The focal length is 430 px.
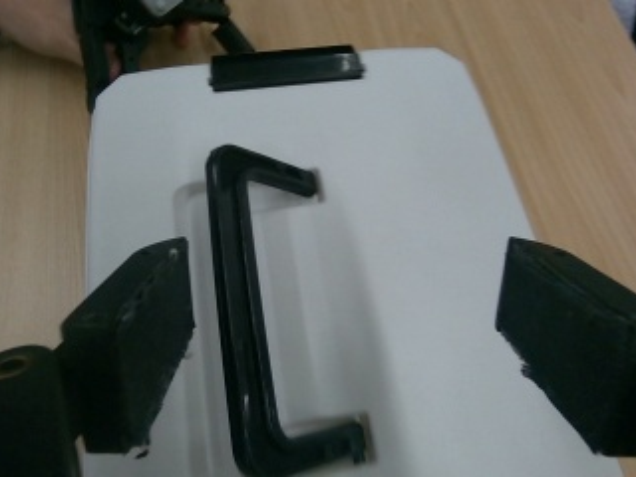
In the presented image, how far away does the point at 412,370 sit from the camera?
17.5 centimetres

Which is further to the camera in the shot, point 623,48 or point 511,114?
point 623,48

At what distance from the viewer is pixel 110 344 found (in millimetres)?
65

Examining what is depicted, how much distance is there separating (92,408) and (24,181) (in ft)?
1.08

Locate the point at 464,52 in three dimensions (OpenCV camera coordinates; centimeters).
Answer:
(13.5, -17.2, 40.2)

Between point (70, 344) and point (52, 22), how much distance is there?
346mm

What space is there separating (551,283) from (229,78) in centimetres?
18.5

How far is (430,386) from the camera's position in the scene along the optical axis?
0.17m

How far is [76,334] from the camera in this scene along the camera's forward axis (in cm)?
6.4

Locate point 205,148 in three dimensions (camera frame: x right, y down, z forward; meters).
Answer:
(-0.053, -0.042, 0.201)

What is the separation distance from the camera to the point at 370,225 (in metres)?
0.20

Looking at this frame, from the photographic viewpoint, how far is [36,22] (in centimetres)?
31.7

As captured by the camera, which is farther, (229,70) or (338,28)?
(338,28)

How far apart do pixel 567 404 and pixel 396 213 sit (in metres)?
0.13

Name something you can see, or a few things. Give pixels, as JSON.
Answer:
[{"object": "handle", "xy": [229, 299]}, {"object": "lid", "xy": [404, 199]}]

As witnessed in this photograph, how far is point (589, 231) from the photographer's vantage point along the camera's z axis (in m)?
0.34

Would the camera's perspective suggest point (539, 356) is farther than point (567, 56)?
No

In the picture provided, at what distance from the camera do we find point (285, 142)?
208 mm
